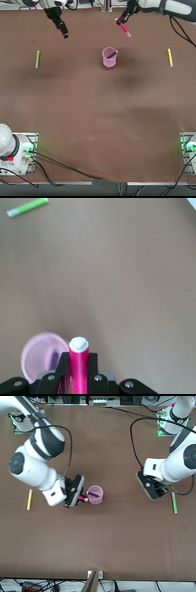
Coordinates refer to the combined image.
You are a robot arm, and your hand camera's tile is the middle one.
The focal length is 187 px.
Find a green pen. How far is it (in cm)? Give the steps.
Position in the image: (28, 207)
Edges: (7, 215), (48, 198)
Size in the image = √((48 - 7)² + (215 - 198)²) = 44 px
True size ≈ 14.0 cm
Depth = focal length · true size / size in the image = 187 · 14.0 / 44 = 59.5 cm
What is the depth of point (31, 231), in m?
0.556
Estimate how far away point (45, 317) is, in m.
0.452
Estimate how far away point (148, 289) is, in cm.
44.2
